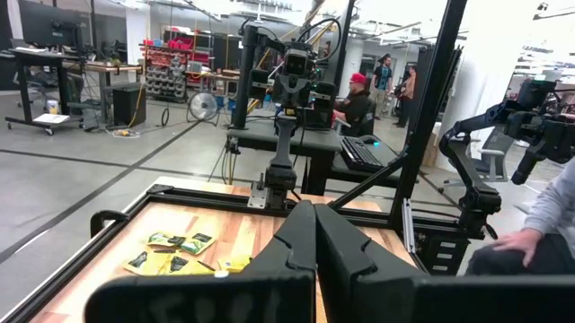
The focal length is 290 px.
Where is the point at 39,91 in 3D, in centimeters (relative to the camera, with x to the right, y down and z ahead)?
(-301.2, -88.0, 346.6)

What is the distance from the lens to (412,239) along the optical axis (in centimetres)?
76.0

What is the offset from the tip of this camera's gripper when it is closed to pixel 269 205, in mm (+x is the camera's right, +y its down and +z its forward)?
(-68, 103, 736)

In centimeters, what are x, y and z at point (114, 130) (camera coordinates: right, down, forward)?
(-209.1, -40.0, 344.3)

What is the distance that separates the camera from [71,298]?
0.491 metres

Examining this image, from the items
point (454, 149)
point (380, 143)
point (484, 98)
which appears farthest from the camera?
point (484, 98)

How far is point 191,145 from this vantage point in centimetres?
335.4

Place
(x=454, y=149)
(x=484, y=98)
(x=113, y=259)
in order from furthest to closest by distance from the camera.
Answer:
1. (x=484, y=98)
2. (x=454, y=149)
3. (x=113, y=259)

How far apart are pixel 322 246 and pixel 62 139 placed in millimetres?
3792

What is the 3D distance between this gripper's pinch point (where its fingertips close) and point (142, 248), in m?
0.639

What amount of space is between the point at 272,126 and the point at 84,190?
5.831 ft

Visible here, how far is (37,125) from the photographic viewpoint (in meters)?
3.047

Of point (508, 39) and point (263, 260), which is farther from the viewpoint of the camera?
point (508, 39)

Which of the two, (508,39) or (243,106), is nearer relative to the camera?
(243,106)

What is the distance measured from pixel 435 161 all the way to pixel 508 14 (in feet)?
5.207

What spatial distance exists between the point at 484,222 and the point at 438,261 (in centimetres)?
17.9

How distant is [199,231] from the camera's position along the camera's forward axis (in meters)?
0.720

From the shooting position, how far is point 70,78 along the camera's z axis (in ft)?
11.125

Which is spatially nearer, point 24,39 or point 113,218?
point 113,218

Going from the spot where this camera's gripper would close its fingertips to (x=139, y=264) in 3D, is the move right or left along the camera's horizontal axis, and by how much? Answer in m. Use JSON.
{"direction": "left", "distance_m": 0.316}

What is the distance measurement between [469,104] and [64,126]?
453.8cm

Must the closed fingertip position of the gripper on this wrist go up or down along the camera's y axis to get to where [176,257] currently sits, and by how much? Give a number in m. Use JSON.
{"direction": "down", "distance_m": 0.181}

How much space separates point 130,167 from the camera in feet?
8.584

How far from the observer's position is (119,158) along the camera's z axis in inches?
109.20

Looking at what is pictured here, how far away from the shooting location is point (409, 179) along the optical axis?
0.802 metres

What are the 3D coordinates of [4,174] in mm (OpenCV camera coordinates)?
(-2192, 81, 2209)

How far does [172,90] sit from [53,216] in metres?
3.308
